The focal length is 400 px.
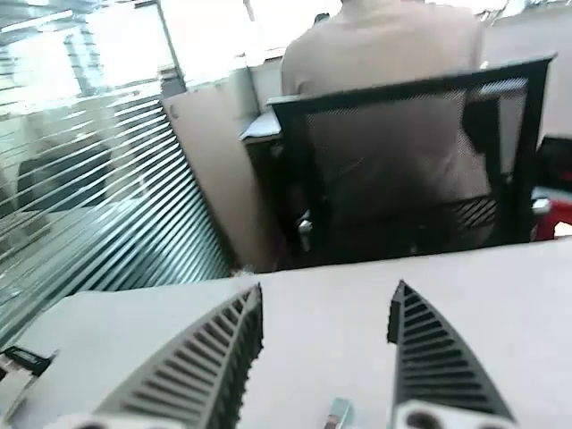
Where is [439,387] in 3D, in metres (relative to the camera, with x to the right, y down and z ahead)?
(0.034, 0.038, 0.090)

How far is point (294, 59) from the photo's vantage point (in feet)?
2.83

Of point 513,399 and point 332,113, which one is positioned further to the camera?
point 332,113

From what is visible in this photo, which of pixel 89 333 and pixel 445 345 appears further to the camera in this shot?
pixel 89 333

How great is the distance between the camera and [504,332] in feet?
1.29

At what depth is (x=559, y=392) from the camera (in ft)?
1.05

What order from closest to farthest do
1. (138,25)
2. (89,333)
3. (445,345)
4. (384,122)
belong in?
(445,345)
(89,333)
(384,122)
(138,25)

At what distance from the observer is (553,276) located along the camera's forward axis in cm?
45.2

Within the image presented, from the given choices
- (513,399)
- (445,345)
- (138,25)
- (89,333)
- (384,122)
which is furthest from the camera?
(138,25)

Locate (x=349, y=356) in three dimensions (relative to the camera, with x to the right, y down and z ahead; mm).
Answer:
(64, 143, 411)

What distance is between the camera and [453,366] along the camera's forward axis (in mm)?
94

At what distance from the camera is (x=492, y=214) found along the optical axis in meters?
0.81

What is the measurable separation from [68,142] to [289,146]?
462 millimetres

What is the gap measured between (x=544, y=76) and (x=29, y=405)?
0.85m

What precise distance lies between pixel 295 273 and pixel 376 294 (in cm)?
13.4

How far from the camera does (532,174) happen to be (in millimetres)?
732

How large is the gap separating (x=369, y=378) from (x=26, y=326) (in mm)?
548

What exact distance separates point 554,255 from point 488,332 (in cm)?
16.7

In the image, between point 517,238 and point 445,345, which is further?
point 517,238

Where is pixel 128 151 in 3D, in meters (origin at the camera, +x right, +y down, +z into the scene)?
(-0.400, -0.162, 1.019)

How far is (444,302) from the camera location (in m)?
0.45

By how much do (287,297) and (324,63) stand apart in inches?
20.49

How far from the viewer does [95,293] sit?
26.34 inches
